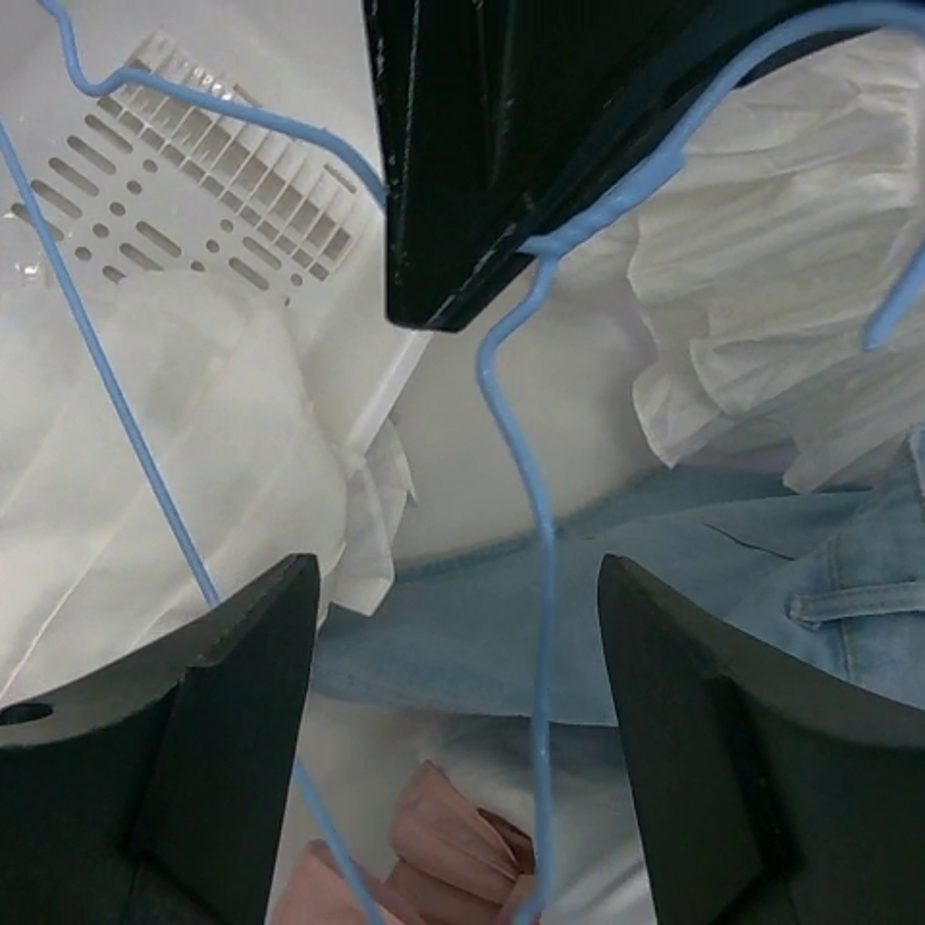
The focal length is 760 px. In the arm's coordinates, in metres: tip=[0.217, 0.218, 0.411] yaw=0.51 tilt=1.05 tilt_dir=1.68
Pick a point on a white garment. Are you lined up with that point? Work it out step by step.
White garment: pixel (8, 554)
Spot straight below the gripper: (185, 538)
Offset right in the picture ~ -0.066 m
Offset up in the picture ~ -0.005 m
Picture right, in the arm's axes = (cos(yaw), sin(yaw)) = (cos(0.51), sin(0.51)) = (0.873, 0.488)
Picture up, in the arm's axes = (-sin(yaw), cos(yaw)) = (-0.488, 0.873)
Move = offset right * picture right + offset up * picture up = -0.066 * (0.873, 0.488) + (-0.005) * (-0.488, 0.873) = (-0.055, -0.037) m
New position = tip + move = (0.217, 0.218) + (-0.055, -0.037) = (0.162, 0.181) m
Length of the move = sqrt((-0.055)**2 + (-0.037)**2) = 0.066 m
Lined up (within 0.02 m)? 0.066 >= 0.02, so no
